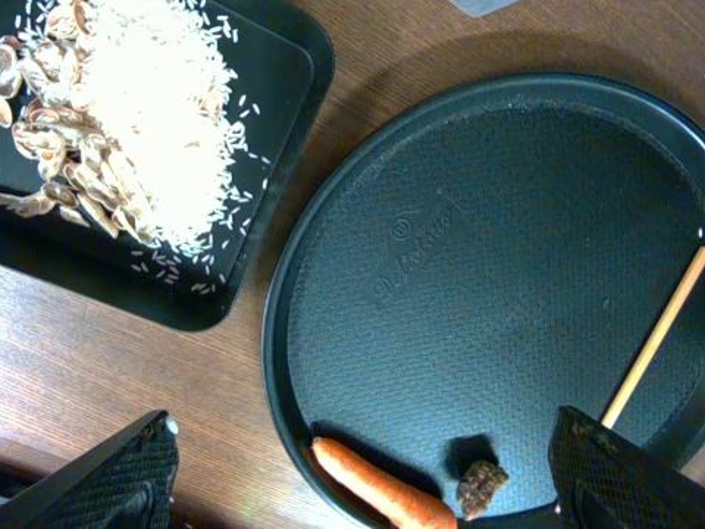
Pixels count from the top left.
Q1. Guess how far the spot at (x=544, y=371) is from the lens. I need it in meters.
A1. Roughly 0.356 m from the viewpoint.

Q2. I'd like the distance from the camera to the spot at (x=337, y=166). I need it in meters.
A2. Close to 0.289 m.

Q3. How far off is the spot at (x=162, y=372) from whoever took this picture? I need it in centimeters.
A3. Close to 32.7 cm.

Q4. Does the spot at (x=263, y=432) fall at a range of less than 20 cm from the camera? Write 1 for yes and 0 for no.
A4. 0

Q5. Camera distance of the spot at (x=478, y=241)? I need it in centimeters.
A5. Maybe 32.3 cm.

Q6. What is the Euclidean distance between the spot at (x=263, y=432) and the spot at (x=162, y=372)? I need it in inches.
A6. Roughly 3.3 in in a straight line.

